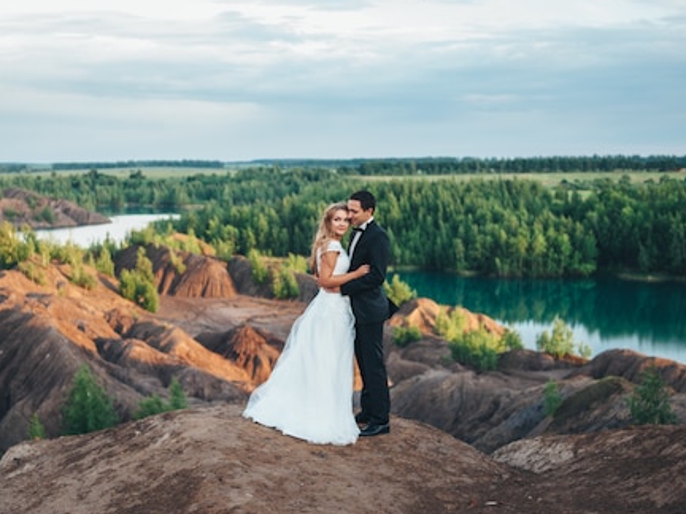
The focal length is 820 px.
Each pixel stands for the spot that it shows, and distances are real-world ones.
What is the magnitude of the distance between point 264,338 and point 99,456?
3538 centimetres

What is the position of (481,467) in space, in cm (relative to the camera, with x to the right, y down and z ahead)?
(190, 289, 1154)

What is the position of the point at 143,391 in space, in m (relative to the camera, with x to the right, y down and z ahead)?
(-8.19, 5.52, 33.52)

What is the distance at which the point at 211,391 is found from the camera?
3501cm

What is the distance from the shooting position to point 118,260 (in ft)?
238

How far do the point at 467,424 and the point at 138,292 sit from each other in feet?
111

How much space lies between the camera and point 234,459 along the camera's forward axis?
32.2 feet

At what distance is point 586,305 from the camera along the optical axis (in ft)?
261

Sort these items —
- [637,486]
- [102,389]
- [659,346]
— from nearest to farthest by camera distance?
[637,486] < [102,389] < [659,346]

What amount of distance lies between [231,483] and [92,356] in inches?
1109

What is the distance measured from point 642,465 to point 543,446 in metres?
2.24

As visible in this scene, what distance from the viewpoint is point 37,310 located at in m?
37.6

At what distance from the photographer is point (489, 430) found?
3074 centimetres

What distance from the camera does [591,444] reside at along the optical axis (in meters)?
11.8

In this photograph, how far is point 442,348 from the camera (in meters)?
49.0

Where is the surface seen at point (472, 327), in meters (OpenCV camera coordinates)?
(8.62, 4.72, 55.84)

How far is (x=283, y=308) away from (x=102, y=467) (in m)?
53.7

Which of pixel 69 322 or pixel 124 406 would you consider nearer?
pixel 124 406

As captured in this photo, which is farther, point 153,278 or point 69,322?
point 153,278

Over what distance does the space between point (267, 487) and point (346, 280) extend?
2638mm

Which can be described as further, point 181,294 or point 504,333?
point 181,294

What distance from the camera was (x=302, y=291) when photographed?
6954 cm

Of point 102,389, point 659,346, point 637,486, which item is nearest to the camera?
point 637,486
